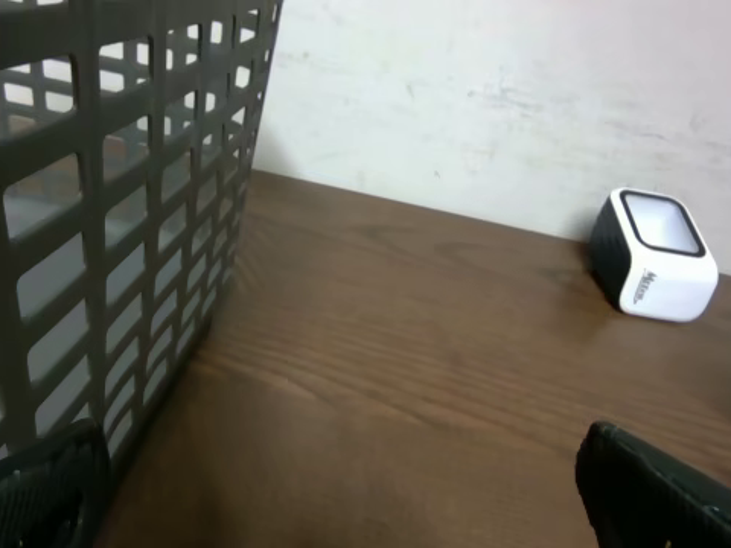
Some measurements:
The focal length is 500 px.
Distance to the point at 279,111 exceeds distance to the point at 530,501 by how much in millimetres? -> 297
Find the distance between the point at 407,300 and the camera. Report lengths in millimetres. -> 441
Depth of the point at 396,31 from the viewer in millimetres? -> 528
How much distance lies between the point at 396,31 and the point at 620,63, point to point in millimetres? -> 232
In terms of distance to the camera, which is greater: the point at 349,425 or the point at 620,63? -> point at 620,63
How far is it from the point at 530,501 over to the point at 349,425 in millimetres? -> 115
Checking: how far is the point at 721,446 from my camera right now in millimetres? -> 364
